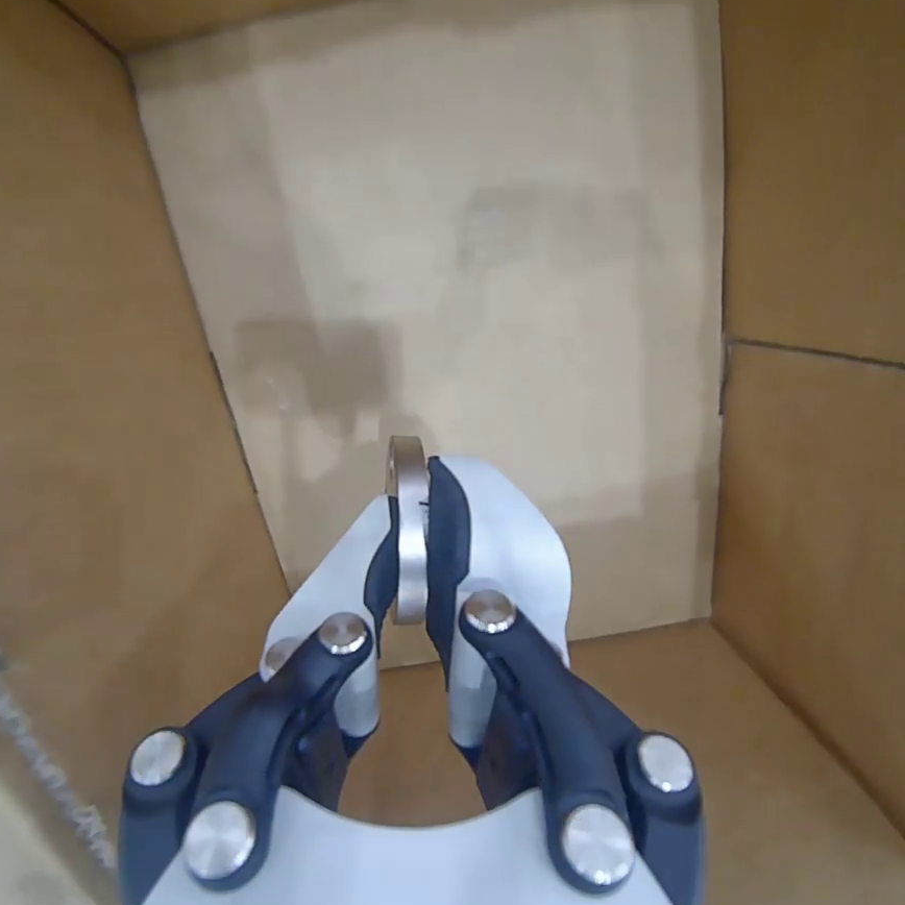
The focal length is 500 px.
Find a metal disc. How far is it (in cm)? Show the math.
Location: (410, 536)
Opposite edges: (407, 437), (407, 624)
Span in pixels = 624 − 437 = 187 px
True span ≈ 4.6 cm
Distance = focal length × true span ÷ span in pixels = 500 × 4.6 ÷ 187 = 12.3 cm
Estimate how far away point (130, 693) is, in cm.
12.7
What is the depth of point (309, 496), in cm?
23.6
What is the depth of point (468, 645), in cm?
8.5
